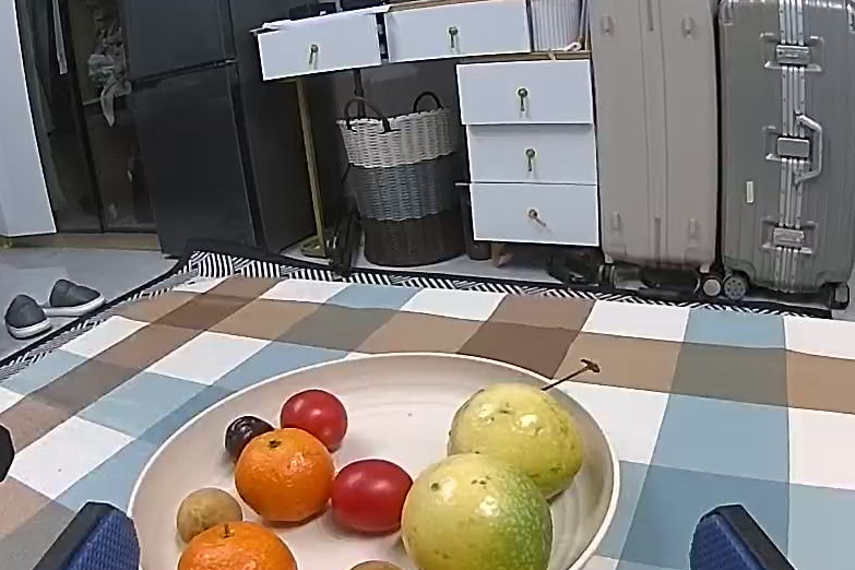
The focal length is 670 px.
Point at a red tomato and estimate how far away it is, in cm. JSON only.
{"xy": [368, 496], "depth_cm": 24.7}
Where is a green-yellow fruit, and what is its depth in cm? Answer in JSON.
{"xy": [477, 525], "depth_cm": 19.9}
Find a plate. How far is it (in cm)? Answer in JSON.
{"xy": [404, 402], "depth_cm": 34.5}
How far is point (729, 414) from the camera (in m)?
0.309
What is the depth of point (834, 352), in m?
0.347
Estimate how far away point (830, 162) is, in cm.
129.4
